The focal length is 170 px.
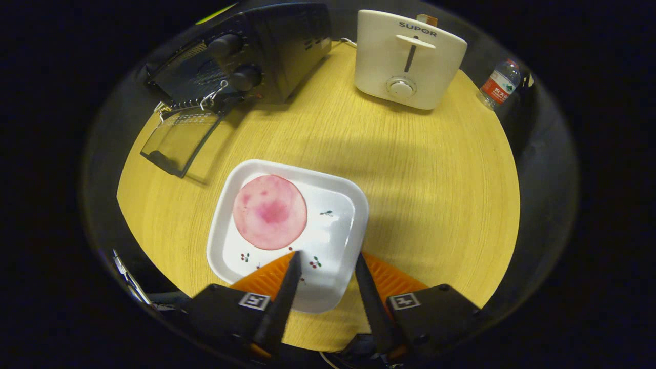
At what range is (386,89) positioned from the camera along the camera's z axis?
0.174 metres

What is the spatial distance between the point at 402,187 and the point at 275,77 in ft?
0.661

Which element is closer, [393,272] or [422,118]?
[393,272]

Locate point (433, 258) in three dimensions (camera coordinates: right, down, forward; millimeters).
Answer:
(104, 84, 130)

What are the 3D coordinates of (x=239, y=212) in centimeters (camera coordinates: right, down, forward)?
(-10.1, 3.1, 15.5)

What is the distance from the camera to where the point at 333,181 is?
0.508ft

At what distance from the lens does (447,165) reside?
0.167 m

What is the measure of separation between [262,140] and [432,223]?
0.733 ft

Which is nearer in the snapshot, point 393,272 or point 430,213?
point 393,272

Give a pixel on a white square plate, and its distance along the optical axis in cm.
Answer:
(335,241), 14.7 cm

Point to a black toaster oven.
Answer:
[266,46]

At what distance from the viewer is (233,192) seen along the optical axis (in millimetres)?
159

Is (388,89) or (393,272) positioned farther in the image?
(388,89)

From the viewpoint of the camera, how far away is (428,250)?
13.4cm

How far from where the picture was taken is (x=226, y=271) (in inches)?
5.13

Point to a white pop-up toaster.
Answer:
(410, 59)

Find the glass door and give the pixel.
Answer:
(179,141)

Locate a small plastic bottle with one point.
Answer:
(499,82)

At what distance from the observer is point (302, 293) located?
0.423 ft

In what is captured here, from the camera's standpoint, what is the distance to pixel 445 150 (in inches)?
6.91

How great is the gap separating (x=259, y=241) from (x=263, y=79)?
8.18 inches

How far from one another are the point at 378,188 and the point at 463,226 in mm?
117

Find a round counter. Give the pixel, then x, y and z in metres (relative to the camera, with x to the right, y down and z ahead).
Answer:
(436, 169), at (0.122, -0.024, 0.165)
